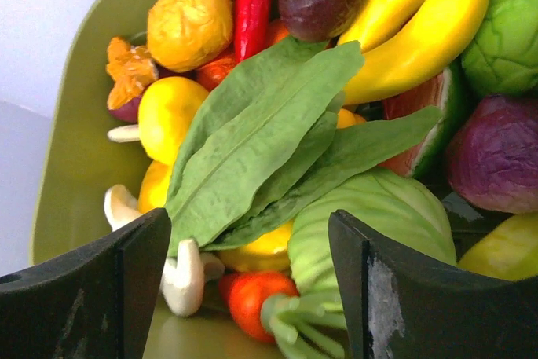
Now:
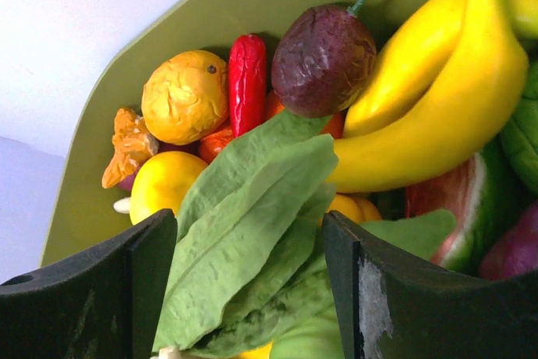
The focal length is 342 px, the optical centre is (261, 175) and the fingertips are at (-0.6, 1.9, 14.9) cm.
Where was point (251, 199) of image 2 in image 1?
[279, 102]
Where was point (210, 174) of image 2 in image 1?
[221, 93]
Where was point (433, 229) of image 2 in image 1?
[423, 121]
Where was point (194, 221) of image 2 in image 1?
[205, 136]
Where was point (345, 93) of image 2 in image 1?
[344, 15]
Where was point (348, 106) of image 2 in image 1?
[342, 30]
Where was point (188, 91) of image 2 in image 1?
[202, 10]
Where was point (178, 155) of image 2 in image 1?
[182, 80]
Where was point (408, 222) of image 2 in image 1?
[403, 119]
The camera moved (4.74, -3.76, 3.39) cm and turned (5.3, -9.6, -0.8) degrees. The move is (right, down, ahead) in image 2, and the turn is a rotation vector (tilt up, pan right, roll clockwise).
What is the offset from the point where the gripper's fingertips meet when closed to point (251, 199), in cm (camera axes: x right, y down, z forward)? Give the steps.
Match in image 1: (279, 102)
Lens distortion: small
Corrected for the turn = (279, 102) rotated by (-5.3, 9.6, 0.8) degrees = (338, 134)
Parallax in x = 338 - 251 = 87 px
Pixels from centre = 338 - 261 = 77 px
Depth = (focal length × move right - pixels from centre × move ahead) / parallax = (342 × 4.74 - 77 × 3.39) / 87 = (1621.08 - 261.03) / 87 = 1360.05 / 87 = 15.6 cm
Right of the camera = (x - centre x) × depth / focal length = (251 - 261) × 15.6 / 342 = -0.5 cm
Down from the camera = (y - centre y) × depth / focal length = (199 - 175) × 15.6 / 342 = 1.1 cm
From the fingertips = (right, down, depth) - fingertips = (-0.5, 1.1, 15.6) - (-0.6, 1.9, 14.9) = (0.1, -0.8, 0.7) cm
Between the fingers? maybe
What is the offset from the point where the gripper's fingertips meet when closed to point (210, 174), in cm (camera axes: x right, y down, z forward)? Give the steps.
Match in image 1: (221, 93)
Lens distortion: small
Corrected for the turn = (221, 93) rotated by (-5.3, 9.6, 0.8) degrees = (280, 126)
Parallax in x = 280 - 210 = 70 px
Pixels from centre = 280 - 261 = 19 px
Depth = (focal length × move right - pixels from centre × move ahead) / parallax = (342 × 4.74 - 19 × 3.39) / 70 = (1621.08 - 64.41) / 70 = 1556.67 / 70 = 22.2 cm
Right of the camera = (x - centre x) × depth / focal length = (210 - 261) × 22.2 / 342 = -3.3 cm
Down from the camera = (y - centre y) × depth / focal length = (174 - 175) × 22.2 / 342 = -0.1 cm
From the fingertips = (right, down, depth) - fingertips = (-3.3, -0.1, 22.2) - (-0.6, 1.9, 14.9) = (-2.7, -2.0, 7.3) cm
Between the fingers? no
